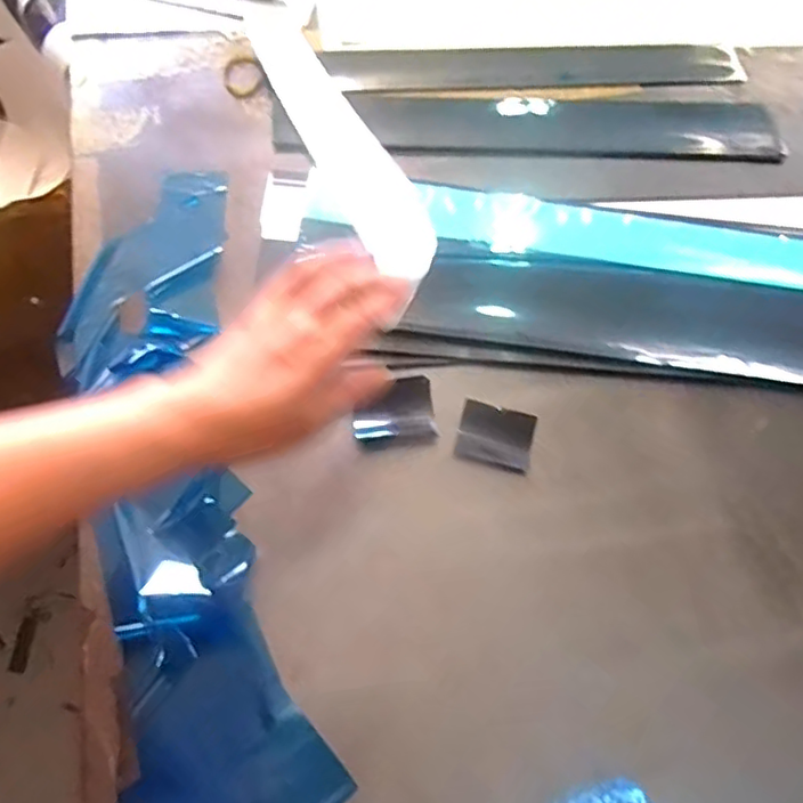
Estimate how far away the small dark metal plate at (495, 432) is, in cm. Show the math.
Edges: (458, 427), (531, 446)
Real size: about 5.9 cm
Size in the image = sqrt((531 - 458)^2 + (446 - 427)^2) = 75 px
Focal length: about 690 px
Distance from the camera = focal length * real size / size in the image = 690 * 5.9 / 75 = 54.3 cm
